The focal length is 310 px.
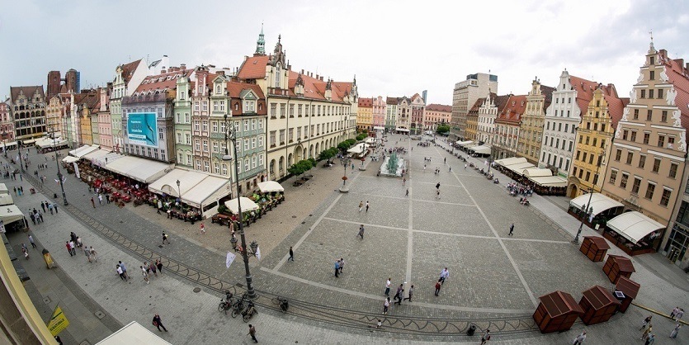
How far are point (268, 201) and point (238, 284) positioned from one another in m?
13.6

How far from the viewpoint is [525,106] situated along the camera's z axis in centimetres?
6028

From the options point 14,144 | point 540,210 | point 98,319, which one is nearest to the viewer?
point 98,319

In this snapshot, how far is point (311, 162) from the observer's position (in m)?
45.0

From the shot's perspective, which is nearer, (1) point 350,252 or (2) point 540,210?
(1) point 350,252

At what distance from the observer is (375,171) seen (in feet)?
175

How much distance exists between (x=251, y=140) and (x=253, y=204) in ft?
31.7

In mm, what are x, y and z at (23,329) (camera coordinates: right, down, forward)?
(-6097, 2986, 5867)

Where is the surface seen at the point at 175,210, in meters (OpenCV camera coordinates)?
(-16.71, 3.71, 30.52)

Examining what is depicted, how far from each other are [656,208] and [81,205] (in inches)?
2171

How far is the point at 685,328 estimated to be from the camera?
17547 millimetres

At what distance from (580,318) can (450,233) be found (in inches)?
437

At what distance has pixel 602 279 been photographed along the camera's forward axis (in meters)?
21.8

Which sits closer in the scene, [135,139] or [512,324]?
[512,324]

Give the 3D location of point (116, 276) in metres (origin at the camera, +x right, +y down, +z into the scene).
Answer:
(-14.51, 6.60, 19.69)

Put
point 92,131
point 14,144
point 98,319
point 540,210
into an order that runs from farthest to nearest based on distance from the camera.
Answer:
point 14,144
point 92,131
point 540,210
point 98,319

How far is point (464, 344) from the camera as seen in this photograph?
606 inches

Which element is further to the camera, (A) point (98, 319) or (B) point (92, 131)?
(B) point (92, 131)

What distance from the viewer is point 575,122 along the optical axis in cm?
4225

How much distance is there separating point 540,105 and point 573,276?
126 feet

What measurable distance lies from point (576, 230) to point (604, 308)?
640 inches

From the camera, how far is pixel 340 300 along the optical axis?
18031 mm

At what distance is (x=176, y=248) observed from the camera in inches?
915
